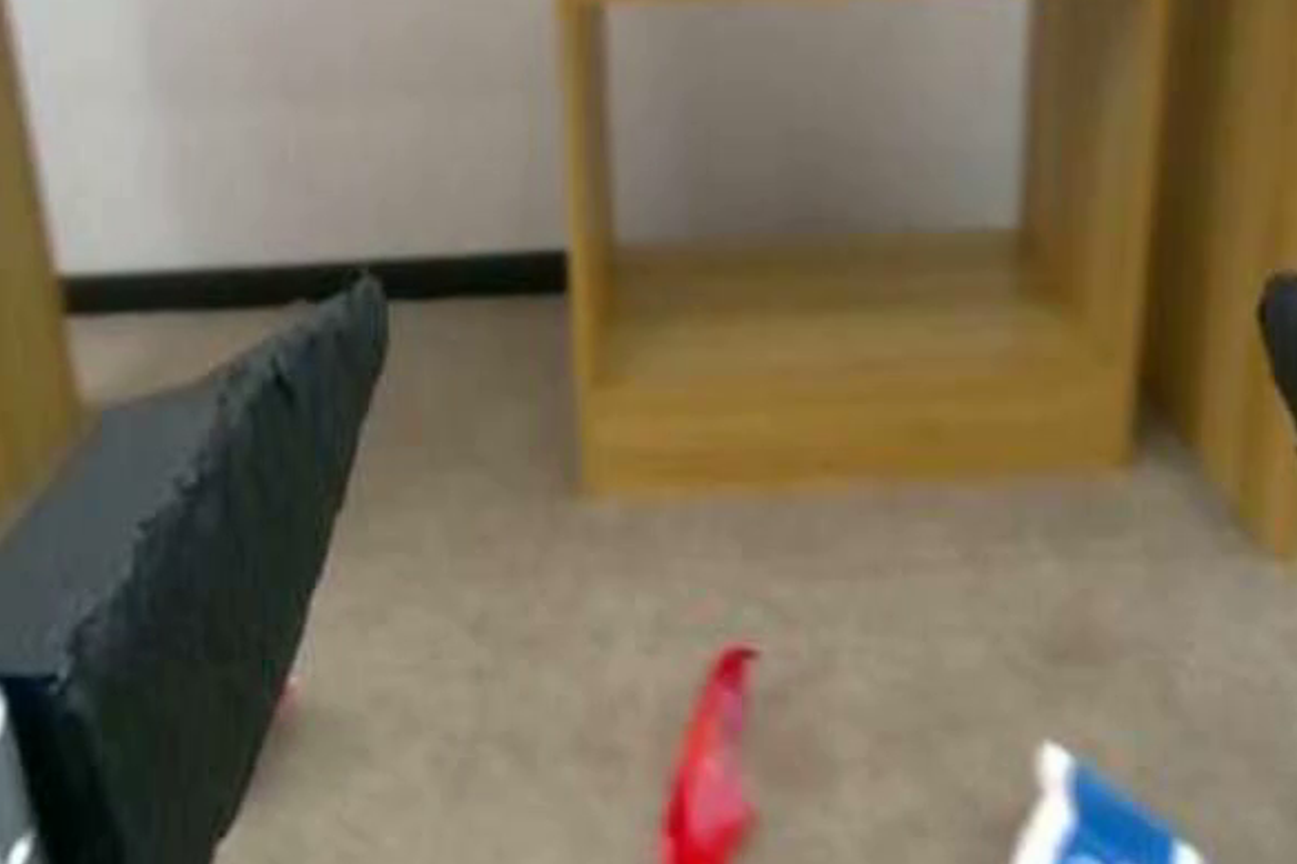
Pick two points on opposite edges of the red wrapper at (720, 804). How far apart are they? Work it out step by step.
Real size: about 6.1 cm
Endpoints: (669, 793), (753, 812)
Size in pixels = sqrt((753 - 669)^2 + (812 - 793)^2) = 86 px
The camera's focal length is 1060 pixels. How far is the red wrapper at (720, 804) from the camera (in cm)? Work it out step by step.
Depth = focal length * real size / size in pixels = 1060 * 6.1 / 86 = 75.2 cm
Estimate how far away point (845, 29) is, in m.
1.469
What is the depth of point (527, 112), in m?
1.478
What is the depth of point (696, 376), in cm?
111.6
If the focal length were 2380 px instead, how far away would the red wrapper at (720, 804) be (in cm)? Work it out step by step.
Depth = focal length * real size / size in pixels = 2380 * 6.1 / 86 = 168.8 cm
